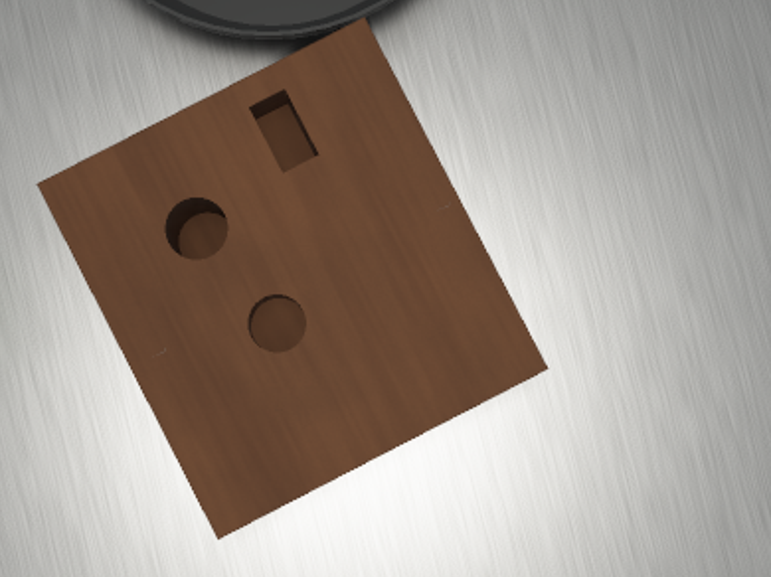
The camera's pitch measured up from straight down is 6°.
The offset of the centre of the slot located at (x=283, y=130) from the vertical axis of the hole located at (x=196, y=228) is 0.041 m.
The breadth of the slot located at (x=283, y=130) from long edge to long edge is 0.013 m.
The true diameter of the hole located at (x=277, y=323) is 0.018 m.
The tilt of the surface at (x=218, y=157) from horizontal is 0°.
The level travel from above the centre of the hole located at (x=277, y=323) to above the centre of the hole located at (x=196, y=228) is 0.038 m.
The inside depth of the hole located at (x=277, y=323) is 0.012 m.
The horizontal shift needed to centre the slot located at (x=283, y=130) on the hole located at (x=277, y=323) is 0.060 m.
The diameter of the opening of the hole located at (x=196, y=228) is 0.019 m.
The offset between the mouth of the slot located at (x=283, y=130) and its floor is 0.016 m.
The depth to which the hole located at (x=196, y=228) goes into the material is 0.027 m.
